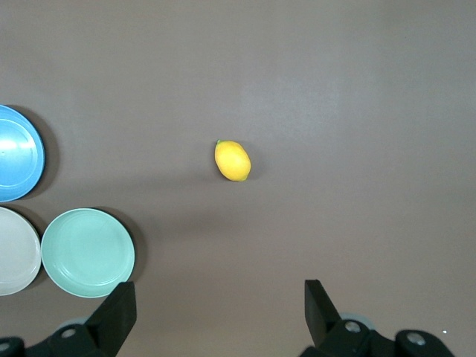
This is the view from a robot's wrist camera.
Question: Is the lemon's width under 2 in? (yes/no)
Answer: No.

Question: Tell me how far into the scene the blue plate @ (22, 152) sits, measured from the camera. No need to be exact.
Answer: 23 in.

